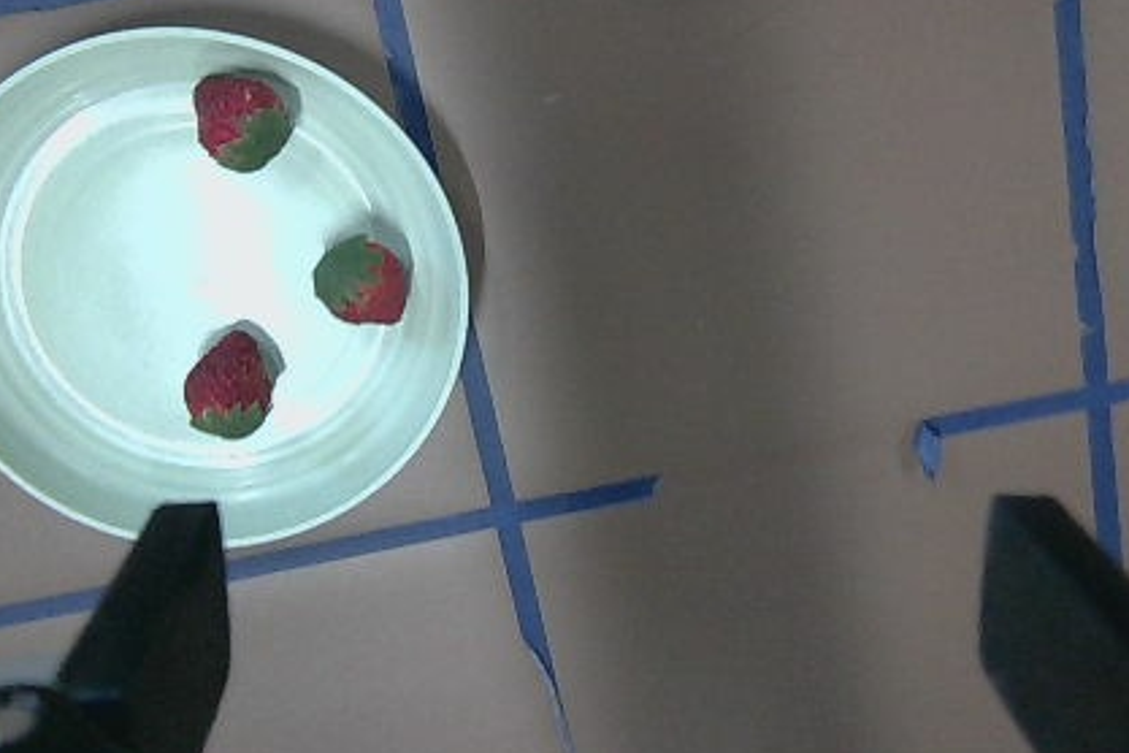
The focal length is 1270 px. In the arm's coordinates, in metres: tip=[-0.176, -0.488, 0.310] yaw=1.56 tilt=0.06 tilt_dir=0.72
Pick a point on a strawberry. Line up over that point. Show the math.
Strawberry: at (239, 112)
Spot straight below the gripper: (529, 119)
Error right in the picture ≈ -0.097 m
Error up in the picture ≈ 0.010 m
Picture right, in the arm's axes = (cos(yaw), sin(yaw)) = (cos(1.56), sin(1.56)) = (0.011, 1.000)
Picture up, in the arm's axes = (-sin(yaw), cos(yaw)) = (-1.000, 0.011)
Move = error right * picture right + error up * picture up = -0.097 * (0.011, 1.000) + 0.010 * (-1.000, 0.011) = (-0.011, -0.097) m
Goal = tip + move = (-0.176, -0.488) + (-0.011, -0.097) = (-0.187, -0.585) m
Distance to move = sqrt((-0.011)^2 + (-0.097)^2) = 0.098 m
Lined up to begin with (within 0.02 m)? 0.098 >= 0.02, so no
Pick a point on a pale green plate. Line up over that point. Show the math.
Pale green plate: at (90, 253)
Spot straight below the gripper: (529, 119)
Error right in the picture ≈ -0.160 m
Error up in the picture ≈ -0.045 m
Picture right, in the arm's axes = (cos(yaw), sin(yaw)) = (cos(1.56), sin(1.56)) = (0.011, 1.000)
Picture up, in the arm's axes = (-sin(yaw), cos(yaw)) = (-1.000, 0.011)
Move = error right * picture right + error up * picture up = -0.160 * (0.011, 1.000) + (-0.045) * (-1.000, 0.011) = (0.043, -0.160) m
Goal = tip + move = (-0.176, -0.488) + (0.043, -0.160) = (-0.133, -0.648) m
Distance to move = sqrt(0.043^2 + (-0.160)^2) = 0.166 m
Lined up to begin with (within 0.02 m)? 0.166 >= 0.02, so no
